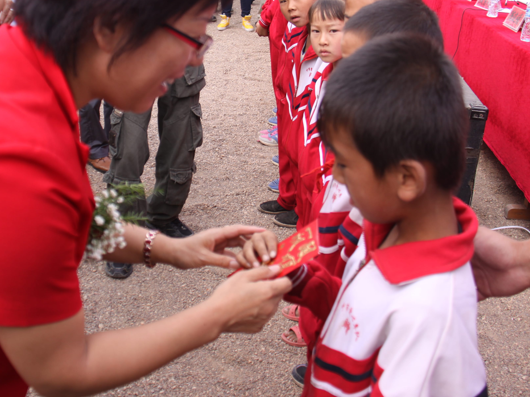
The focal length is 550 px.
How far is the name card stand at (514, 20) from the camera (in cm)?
480.5
